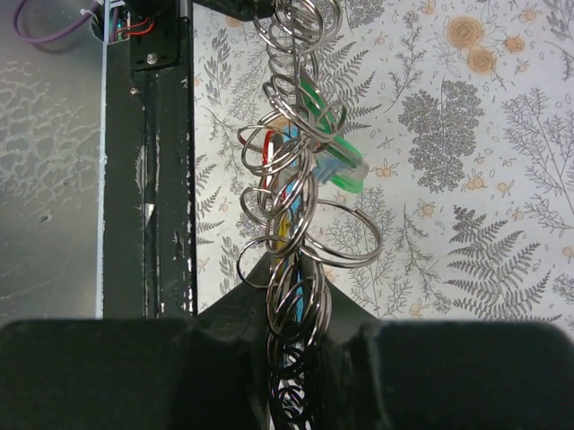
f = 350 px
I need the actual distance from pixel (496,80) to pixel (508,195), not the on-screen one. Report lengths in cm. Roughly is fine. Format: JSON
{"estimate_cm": 13}
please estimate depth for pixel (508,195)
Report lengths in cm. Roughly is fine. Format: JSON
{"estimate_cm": 37}
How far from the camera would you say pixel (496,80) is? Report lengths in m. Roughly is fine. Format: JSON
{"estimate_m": 0.39}
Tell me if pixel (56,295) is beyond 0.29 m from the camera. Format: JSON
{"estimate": true}
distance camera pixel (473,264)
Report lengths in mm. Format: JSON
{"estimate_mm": 364}
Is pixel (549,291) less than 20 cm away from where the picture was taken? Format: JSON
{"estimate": false}
